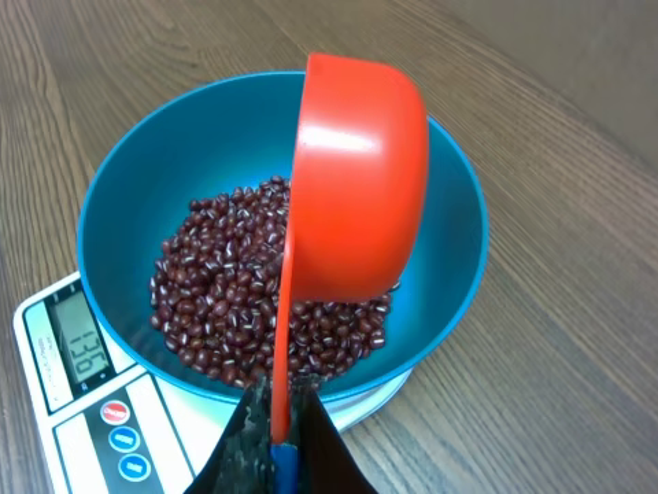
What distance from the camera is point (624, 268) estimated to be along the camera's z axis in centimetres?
30.1

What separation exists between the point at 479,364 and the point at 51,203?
30.1cm

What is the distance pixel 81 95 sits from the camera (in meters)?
0.365

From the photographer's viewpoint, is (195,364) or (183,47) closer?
(195,364)

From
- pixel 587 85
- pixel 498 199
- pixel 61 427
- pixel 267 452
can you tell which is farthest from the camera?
pixel 587 85

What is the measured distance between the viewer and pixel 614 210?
1.070ft

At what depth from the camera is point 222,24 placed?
0.431 meters

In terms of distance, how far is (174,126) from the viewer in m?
0.218

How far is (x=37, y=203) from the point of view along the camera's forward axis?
300 millimetres

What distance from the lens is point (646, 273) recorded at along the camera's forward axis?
29.9 cm

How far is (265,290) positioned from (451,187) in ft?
0.320

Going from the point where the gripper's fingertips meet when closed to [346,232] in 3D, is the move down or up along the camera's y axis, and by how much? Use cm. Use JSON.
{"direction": "up", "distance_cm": 3.8}

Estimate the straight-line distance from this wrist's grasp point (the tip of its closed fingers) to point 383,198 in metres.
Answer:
0.050

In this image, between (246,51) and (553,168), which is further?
(246,51)

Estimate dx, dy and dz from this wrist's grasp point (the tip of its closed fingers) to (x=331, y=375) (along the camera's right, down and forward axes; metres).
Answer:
(0.009, 0.023, 0.105)

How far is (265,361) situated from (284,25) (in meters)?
0.360

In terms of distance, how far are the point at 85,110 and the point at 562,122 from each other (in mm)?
392

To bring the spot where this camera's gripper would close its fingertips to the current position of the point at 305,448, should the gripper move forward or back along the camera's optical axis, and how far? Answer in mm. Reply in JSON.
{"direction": "back", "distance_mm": 26}

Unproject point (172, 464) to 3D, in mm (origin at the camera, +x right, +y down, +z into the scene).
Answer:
(-73, 101, 200)

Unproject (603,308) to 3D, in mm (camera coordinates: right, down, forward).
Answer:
(166, 37, 284)

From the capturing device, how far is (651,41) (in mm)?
319

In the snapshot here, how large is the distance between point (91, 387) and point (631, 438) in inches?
11.03

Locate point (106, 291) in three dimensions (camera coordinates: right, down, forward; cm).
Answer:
(-8.7, 1.7, 16.7)

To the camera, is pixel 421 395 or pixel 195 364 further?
pixel 421 395

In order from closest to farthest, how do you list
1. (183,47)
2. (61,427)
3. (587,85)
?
(61,427) < (587,85) < (183,47)

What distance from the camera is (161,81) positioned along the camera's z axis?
0.379 meters

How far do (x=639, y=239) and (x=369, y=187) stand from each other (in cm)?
29.0
